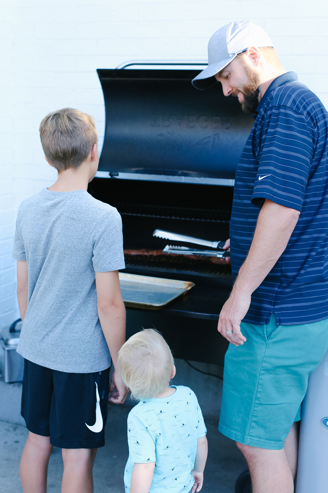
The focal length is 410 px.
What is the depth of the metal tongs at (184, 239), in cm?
194.9
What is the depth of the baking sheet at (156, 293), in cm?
171.5
